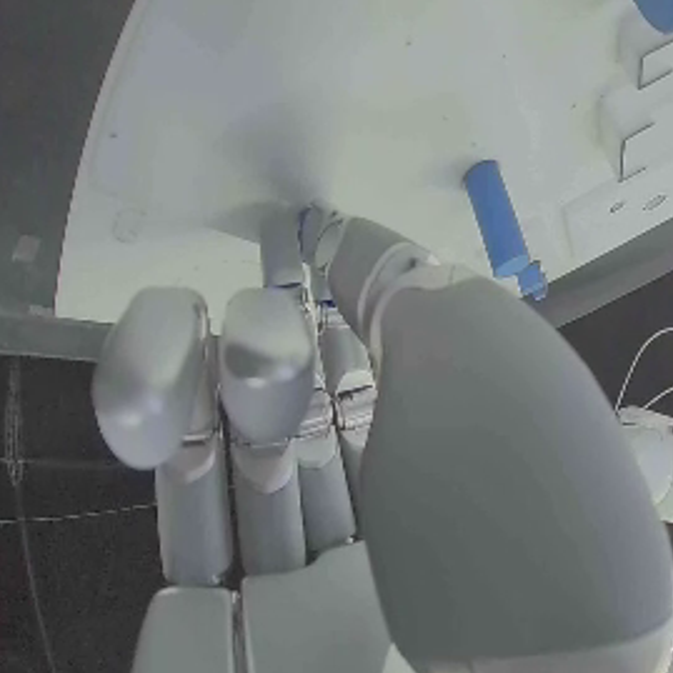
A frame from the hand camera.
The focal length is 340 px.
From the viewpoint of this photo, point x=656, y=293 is fifty-one centimetres away.
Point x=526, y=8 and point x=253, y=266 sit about fifteen centimetres from each other.
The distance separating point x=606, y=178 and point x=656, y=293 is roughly sixty-three centimetres.
